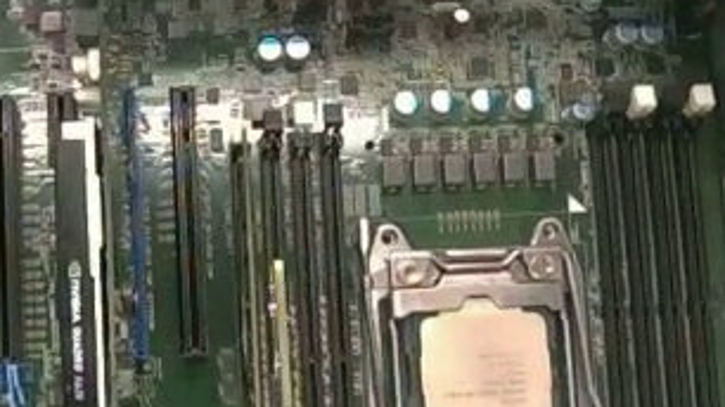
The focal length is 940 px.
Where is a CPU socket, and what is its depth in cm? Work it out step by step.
Pixel: (484, 375)
Opposite edges: (374, 378), (589, 363)
Apparent span = √((589 − 374)² + (378 − 363)²) = 216 px
Physical span ≈ 7.3 cm
Distance from the camera = focal length × physical span / apparent span = 940 × 7.3 / 216 = 31.8 cm
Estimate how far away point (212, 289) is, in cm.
31.7
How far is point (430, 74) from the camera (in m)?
0.33
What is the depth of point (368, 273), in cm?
31.5
